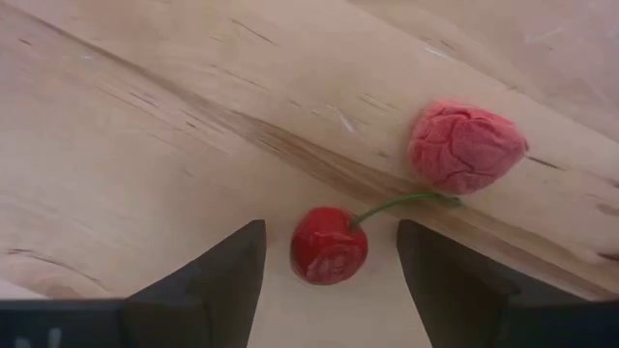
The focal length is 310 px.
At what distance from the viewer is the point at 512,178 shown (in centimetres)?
11.0

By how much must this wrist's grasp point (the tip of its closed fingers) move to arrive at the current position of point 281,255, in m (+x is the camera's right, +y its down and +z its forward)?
(-0.020, 0.010, 0.004)

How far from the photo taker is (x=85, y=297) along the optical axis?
0.115 m

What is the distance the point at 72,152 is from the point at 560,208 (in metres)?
0.174

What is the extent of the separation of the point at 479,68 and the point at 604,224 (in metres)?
0.074

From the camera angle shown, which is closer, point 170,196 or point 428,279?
point 428,279

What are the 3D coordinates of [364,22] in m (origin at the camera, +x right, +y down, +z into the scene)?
(0.019, -0.050, 0.102)

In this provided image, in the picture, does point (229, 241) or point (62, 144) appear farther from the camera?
point (62, 144)

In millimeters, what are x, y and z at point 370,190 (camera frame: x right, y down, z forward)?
(22, 5, 110)

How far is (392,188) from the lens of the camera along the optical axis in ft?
0.362

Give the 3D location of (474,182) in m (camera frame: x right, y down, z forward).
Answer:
(0.051, 0.002, 0.095)

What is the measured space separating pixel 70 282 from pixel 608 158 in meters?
0.199

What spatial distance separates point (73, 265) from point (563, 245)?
179 mm

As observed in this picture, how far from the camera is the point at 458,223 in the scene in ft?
0.367

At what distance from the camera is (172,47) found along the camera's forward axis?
0.103 m

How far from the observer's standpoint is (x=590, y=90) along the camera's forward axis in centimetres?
10.6

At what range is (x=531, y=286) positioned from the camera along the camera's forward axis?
62 mm

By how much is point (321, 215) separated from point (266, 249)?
24 mm

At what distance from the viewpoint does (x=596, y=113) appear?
10.7cm

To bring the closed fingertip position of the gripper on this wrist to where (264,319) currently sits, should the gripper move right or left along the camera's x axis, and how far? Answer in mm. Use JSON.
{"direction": "left", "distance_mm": 27}

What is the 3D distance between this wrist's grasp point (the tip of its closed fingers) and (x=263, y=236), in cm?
2.7

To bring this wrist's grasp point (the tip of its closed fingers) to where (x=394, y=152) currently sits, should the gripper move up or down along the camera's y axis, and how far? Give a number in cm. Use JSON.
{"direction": "up", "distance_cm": 2.7}

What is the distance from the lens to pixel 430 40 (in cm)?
10.3

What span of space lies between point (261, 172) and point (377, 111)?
1.76 inches

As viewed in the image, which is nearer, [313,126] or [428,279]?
[428,279]
